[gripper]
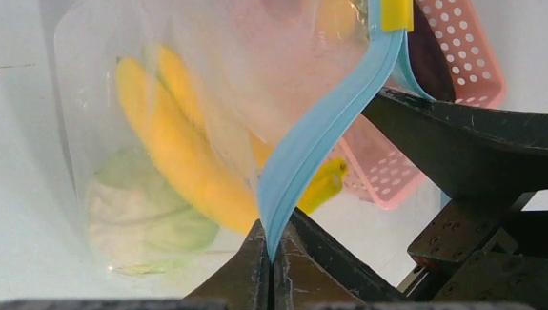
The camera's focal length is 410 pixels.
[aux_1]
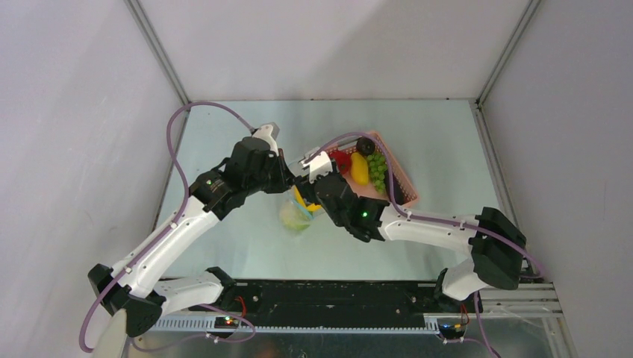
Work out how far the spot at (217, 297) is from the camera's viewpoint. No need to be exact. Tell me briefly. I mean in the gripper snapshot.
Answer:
Around 79 millimeters.
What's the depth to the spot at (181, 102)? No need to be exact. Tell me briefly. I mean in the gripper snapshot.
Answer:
267 millimeters.
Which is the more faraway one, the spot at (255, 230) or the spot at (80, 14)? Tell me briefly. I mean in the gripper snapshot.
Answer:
The spot at (80, 14) is the more distant one.
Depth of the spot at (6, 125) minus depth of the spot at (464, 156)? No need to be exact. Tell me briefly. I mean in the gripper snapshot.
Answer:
146 millimeters farther.
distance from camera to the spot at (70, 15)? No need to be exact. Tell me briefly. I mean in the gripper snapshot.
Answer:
About 334 millimeters.
